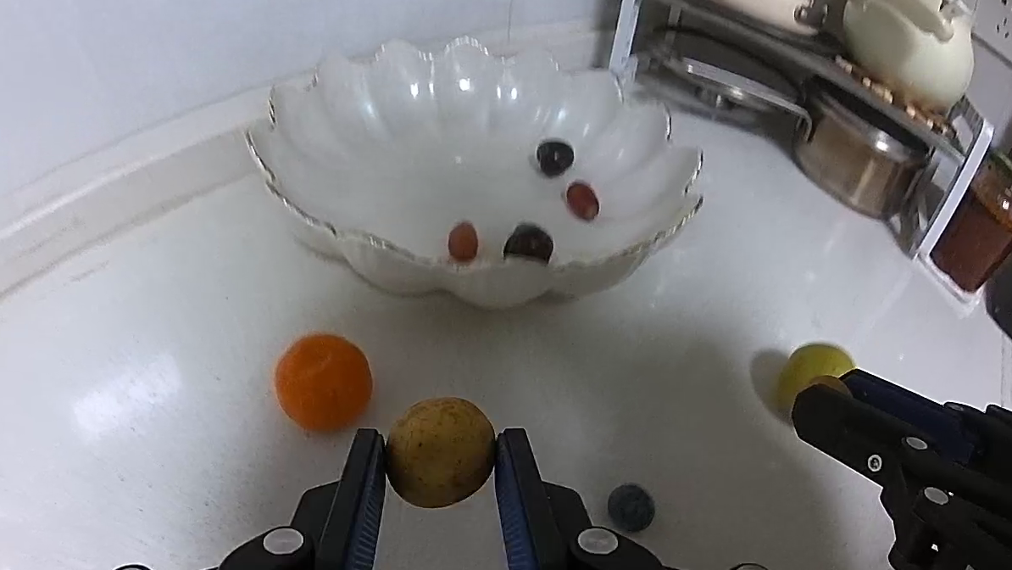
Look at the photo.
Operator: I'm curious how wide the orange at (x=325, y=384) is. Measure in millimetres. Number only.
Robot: 43
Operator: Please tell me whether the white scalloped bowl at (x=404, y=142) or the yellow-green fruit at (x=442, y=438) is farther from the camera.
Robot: white scalloped bowl
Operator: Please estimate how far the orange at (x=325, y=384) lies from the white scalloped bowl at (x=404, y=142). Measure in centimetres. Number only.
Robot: 23.4
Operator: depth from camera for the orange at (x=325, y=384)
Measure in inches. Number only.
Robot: 8.6
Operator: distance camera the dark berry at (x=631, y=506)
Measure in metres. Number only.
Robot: 0.202
